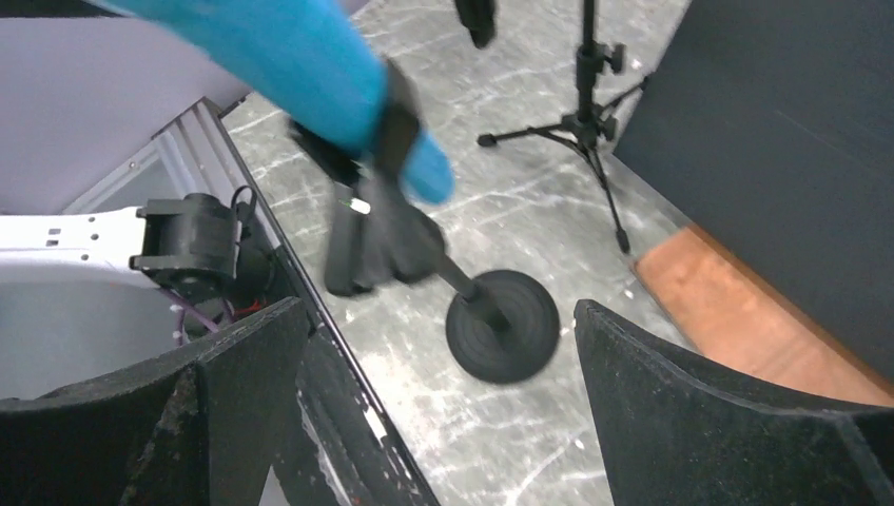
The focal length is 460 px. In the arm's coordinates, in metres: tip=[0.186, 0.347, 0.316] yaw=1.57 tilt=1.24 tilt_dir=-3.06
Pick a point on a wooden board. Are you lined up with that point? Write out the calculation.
Wooden board: at (750, 331)
Going straight down, the gripper lands at: (531, 382)
Offset right in the picture ≈ 0.187 m
Offset up in the picture ≈ 0.035 m
Picture right, in the arm's axes = (cos(yaw), sin(yaw)) = (cos(1.57), sin(1.57)) = (0.001, 1.000)
Picture up, in the arm's axes = (-sin(yaw), cos(yaw)) = (-1.000, 0.001)
Move = offset right × picture right + offset up × picture up = 0.187 × (0.001, 1.000) + 0.035 × (-1.000, 0.001) = (-0.035, 0.187) m
Goal = tip + move = (0.186, 0.347) + (-0.035, 0.187) = (0.151, 0.534) m
Distance to move = √((-0.035)² + 0.187²) = 0.190 m
Lined up (within 0.02 m)? 0.190 ≥ 0.02, so no
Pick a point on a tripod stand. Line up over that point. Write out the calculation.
Tripod stand: at (590, 123)
Going straight down, the gripper lands at: (531, 382)
Offset right in the picture ≈ 0.075 m
Offset up in the picture ≈ 0.217 m
Picture right, in the arm's axes = (cos(yaw), sin(yaw)) = (cos(1.57), sin(1.57)) = (0.001, 1.000)
Picture up, in the arm's axes = (-sin(yaw), cos(yaw)) = (-1.000, 0.001)
Move = offset right × picture right + offset up × picture up = 0.075 × (0.001, 1.000) + 0.217 × (-1.000, 0.001) = (-0.217, 0.075) m
Goal = tip + move = (0.186, 0.347) + (-0.217, 0.075) = (-0.031, 0.422) m
Distance to move = √((-0.217)² + 0.075²) = 0.230 m
Already lined up (within 0.02 m)? 0.230 ≥ 0.02, so no
